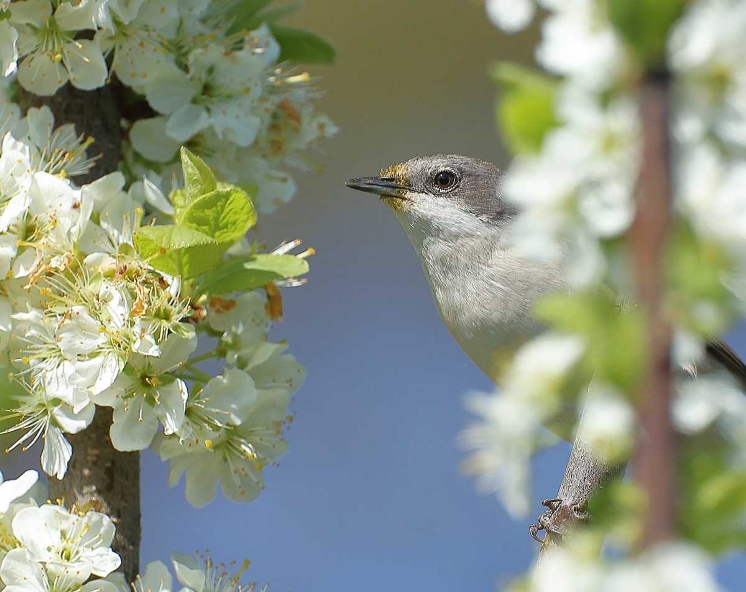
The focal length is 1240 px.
Query: Judging by the image, how wide do you think the white blossom near (228,439) is?
Result: 2.4 cm
